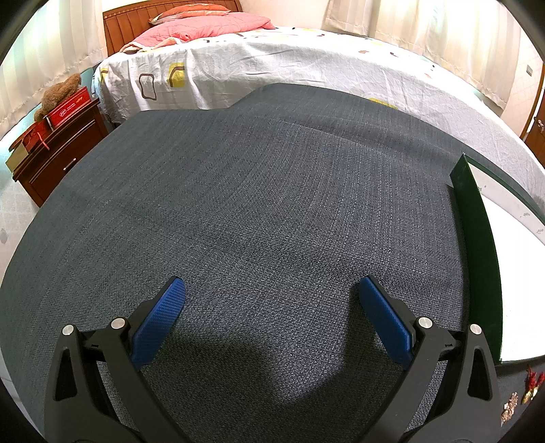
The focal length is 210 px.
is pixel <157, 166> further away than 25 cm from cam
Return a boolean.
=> false
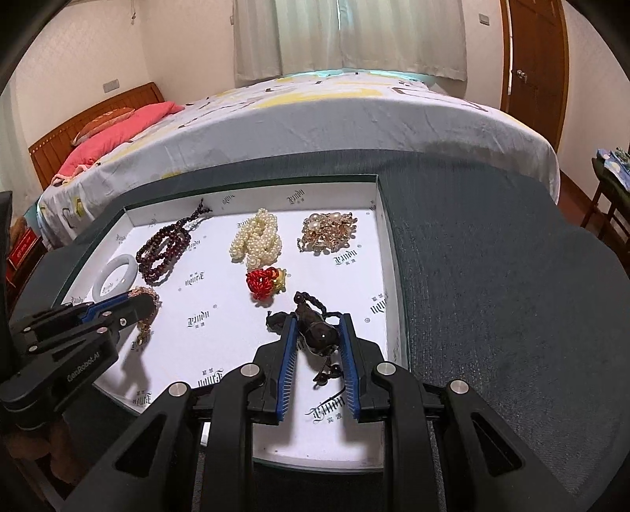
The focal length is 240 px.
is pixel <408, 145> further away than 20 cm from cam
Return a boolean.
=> true
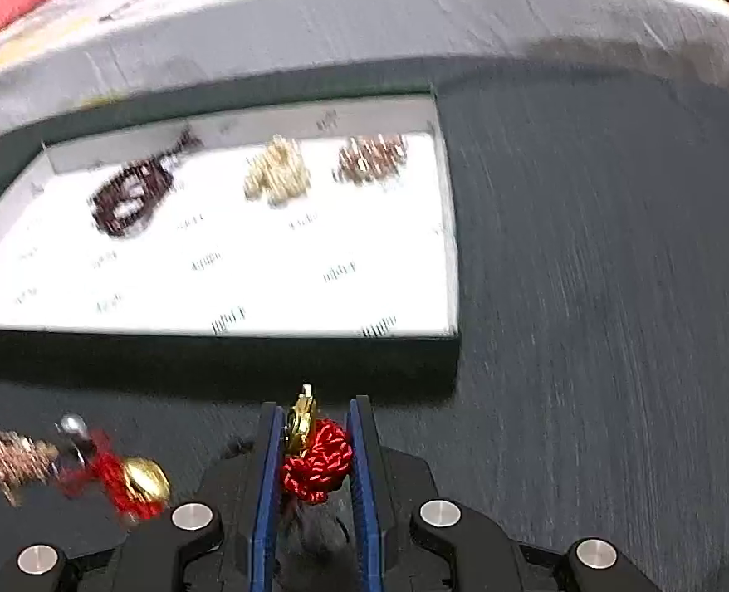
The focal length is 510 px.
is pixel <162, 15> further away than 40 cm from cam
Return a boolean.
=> true
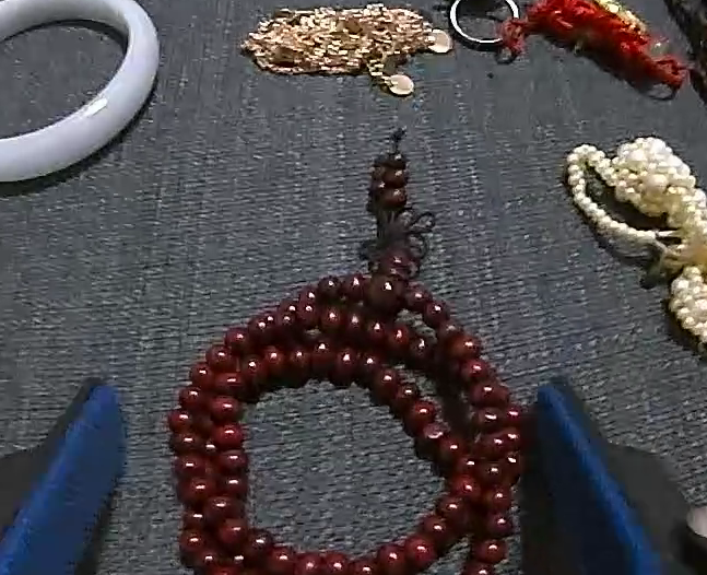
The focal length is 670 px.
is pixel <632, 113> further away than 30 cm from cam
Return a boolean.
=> false
